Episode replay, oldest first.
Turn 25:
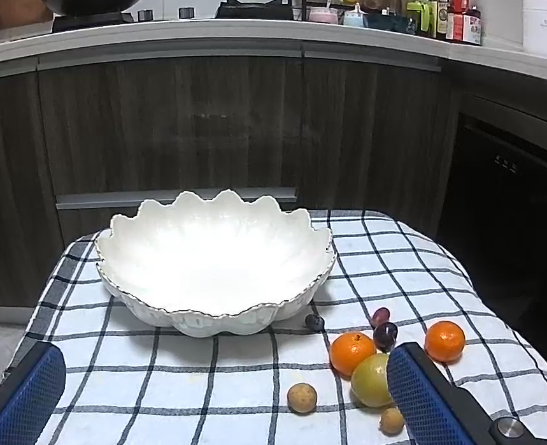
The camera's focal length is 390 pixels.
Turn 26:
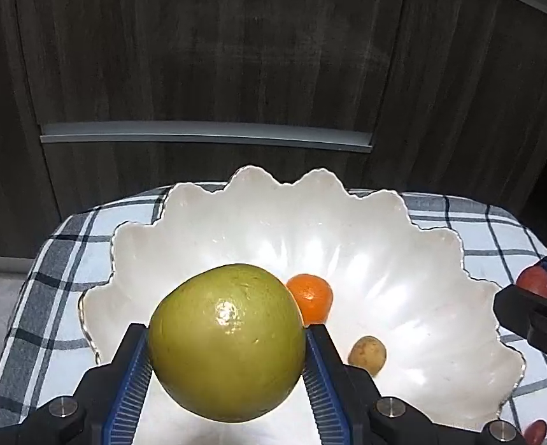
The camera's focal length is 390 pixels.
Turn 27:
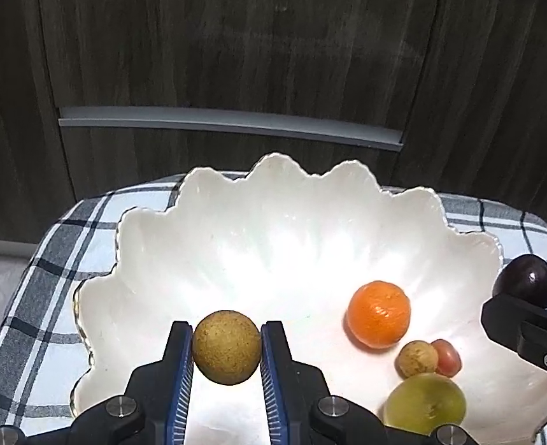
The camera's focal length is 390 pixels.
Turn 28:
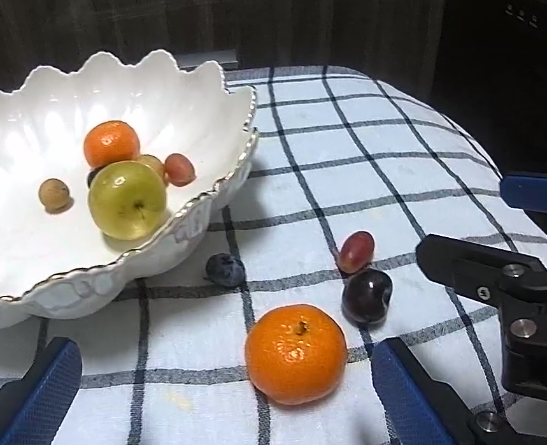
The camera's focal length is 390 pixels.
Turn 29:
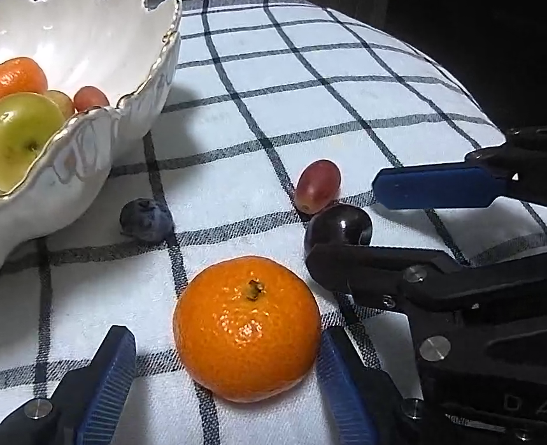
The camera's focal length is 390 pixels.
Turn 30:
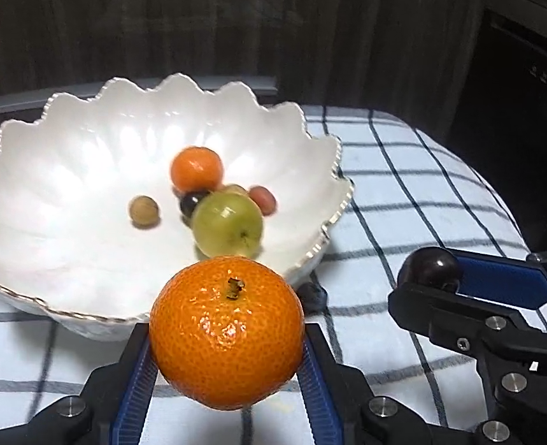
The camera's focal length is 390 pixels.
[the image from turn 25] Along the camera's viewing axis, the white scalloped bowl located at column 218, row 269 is 50.5 cm out.
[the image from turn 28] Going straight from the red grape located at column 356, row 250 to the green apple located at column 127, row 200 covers 13.3 cm.
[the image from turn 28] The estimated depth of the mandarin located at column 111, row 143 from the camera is 26.1 cm.
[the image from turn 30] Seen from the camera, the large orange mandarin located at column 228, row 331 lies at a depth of 9.5 cm.
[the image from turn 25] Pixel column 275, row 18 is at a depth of 91.5 cm.
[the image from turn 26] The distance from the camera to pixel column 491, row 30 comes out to 53.1 cm.
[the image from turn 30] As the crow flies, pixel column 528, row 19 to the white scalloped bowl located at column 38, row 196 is 75.9 cm.
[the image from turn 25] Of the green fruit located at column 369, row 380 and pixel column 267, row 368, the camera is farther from pixel column 267, row 368.
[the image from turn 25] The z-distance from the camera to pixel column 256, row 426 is 29.5 cm.
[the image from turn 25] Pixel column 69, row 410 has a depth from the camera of 28.1 cm.
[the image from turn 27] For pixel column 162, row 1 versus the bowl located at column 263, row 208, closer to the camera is the bowl located at column 263, row 208.
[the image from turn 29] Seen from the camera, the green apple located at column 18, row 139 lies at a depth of 13.7 cm.
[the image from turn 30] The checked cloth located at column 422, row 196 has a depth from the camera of 36.9 cm.
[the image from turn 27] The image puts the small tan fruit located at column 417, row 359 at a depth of 22.4 cm.
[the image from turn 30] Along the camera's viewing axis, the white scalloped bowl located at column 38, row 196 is 27.9 cm out.
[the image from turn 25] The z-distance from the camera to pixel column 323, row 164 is 91.3 cm.
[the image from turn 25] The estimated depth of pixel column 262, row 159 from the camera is 88.3 cm.
